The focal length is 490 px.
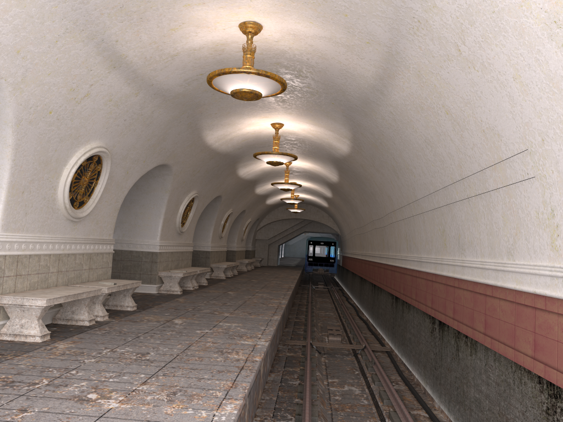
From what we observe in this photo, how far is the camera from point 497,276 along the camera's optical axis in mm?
5068

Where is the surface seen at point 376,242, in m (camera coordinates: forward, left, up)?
(14.46, -2.83, -0.94)

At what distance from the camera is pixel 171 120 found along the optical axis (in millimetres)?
8668

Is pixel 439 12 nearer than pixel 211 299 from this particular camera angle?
Yes

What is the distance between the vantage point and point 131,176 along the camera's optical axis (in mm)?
8971

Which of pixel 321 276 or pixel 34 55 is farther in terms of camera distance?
pixel 321 276

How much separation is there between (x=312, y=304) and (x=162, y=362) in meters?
14.7

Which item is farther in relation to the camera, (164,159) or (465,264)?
(164,159)

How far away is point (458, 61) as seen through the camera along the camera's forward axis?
4510 mm

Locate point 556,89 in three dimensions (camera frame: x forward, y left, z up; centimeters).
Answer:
(343, -193, 86)

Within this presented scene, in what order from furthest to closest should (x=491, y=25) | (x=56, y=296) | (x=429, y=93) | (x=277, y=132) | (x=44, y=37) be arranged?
(x=277, y=132)
(x=56, y=296)
(x=429, y=93)
(x=44, y=37)
(x=491, y=25)

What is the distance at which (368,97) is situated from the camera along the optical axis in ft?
23.7

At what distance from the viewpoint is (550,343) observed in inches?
155

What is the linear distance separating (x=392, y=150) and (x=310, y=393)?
4.18m

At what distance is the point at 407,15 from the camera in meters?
4.59

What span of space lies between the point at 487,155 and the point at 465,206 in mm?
1222

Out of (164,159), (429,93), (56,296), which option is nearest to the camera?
(429,93)

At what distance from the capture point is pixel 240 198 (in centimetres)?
1927

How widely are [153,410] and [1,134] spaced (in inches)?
145

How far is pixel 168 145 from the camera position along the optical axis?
9547 mm

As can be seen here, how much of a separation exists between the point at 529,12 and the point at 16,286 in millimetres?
6114

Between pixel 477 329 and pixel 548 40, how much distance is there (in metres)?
3.49

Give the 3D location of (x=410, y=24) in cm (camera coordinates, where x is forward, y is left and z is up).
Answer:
(468, -124, 179)
